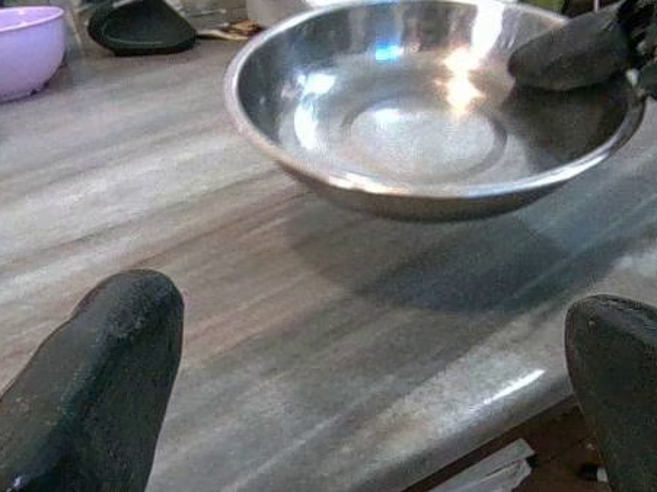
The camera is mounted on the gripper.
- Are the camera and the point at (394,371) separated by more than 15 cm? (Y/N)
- Y
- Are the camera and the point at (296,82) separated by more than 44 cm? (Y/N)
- N
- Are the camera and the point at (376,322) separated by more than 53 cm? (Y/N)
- N
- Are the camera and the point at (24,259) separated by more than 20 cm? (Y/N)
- Y
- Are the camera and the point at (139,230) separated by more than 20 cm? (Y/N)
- Y
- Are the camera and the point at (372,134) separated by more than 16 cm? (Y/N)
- Y
